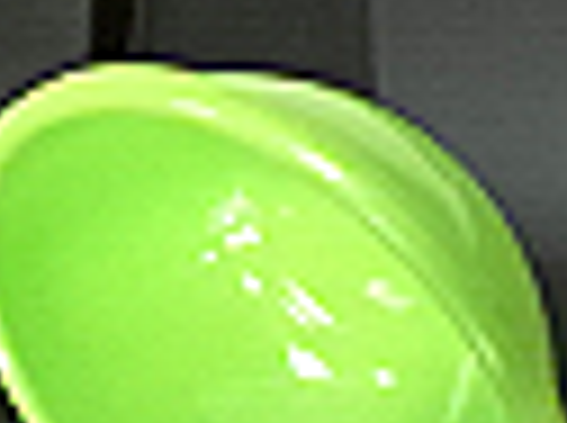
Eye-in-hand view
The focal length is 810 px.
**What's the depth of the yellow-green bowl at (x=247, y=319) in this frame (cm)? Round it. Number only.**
19

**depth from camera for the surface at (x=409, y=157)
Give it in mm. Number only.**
137

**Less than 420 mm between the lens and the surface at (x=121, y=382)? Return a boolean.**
true

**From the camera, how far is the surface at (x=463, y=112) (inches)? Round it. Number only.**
17

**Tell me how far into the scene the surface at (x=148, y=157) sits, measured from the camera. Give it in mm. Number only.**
169

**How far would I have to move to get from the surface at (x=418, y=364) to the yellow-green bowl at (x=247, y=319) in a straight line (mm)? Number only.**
39

